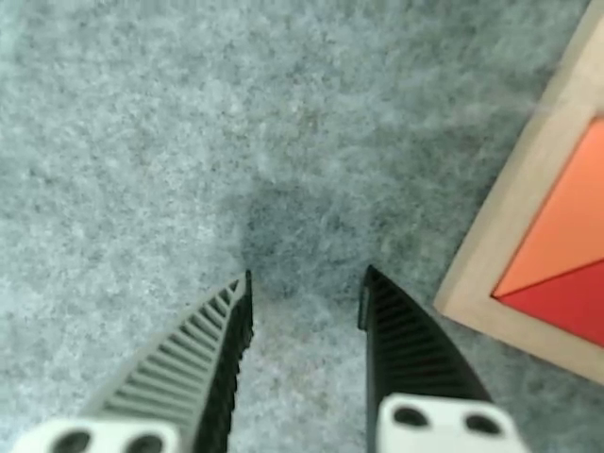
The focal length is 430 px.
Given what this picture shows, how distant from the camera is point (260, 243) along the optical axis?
0.114 meters

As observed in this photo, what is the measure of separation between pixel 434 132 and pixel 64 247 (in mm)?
102

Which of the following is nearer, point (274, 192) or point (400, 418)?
point (400, 418)

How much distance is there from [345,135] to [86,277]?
0.264 ft

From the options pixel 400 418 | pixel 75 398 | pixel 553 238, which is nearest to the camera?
pixel 400 418

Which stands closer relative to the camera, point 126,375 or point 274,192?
point 126,375

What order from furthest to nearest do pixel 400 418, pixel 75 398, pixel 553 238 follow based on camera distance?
pixel 75 398 → pixel 553 238 → pixel 400 418

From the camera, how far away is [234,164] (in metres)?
0.109

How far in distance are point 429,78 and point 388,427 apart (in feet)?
0.254

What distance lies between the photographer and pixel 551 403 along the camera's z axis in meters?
0.121

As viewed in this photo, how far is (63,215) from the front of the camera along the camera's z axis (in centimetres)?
11.6

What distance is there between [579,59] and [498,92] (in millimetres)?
17

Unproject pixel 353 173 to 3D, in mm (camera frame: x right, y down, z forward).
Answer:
(15, -12, 109)

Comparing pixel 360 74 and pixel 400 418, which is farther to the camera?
pixel 360 74

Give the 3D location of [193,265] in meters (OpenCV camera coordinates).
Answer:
(-0.027, 0.012, 0.116)

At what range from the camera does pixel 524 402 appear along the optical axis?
0.121 meters

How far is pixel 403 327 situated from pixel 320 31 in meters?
0.071

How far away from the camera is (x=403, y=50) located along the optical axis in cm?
10.2

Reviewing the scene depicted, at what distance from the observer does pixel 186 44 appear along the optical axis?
0.103m

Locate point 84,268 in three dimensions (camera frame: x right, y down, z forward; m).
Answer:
(-0.057, 0.013, 0.119)

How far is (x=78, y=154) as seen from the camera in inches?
4.40

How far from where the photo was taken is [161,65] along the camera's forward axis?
105 mm
